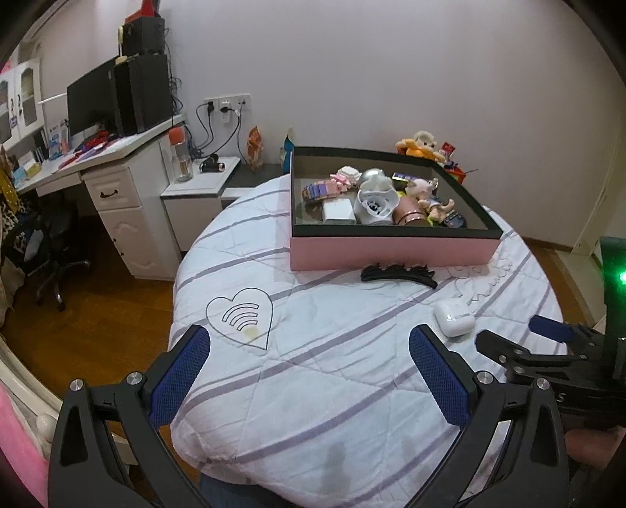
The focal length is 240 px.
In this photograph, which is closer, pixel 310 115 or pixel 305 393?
pixel 305 393

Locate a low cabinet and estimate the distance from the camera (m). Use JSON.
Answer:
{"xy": [203, 187], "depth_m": 0.946}

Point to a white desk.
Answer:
(105,172)

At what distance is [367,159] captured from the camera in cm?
40.2

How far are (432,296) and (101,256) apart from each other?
1818mm

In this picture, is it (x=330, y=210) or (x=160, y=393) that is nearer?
(x=160, y=393)

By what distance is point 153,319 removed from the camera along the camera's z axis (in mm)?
951

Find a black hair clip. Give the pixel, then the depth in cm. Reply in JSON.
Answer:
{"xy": [398, 271], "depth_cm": 25.3}

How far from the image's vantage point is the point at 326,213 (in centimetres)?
29.6

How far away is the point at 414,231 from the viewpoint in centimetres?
23.3

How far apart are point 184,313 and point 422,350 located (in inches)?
8.15

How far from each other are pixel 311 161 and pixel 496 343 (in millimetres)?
381

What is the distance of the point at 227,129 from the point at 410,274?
3.868 ft

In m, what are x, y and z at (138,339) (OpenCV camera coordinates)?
(-0.775, 0.377, 0.863)

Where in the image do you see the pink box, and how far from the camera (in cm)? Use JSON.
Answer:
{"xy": [391, 248], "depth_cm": 24.4}

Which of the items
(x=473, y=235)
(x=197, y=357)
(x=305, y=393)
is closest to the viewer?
(x=197, y=357)

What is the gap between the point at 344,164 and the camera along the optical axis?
1.332ft

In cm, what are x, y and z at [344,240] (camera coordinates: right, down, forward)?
(3.7, -1.6, 23.5)

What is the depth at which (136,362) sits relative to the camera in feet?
2.562

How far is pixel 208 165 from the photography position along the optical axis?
101.8 centimetres

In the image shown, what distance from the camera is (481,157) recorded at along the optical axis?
3.580 feet
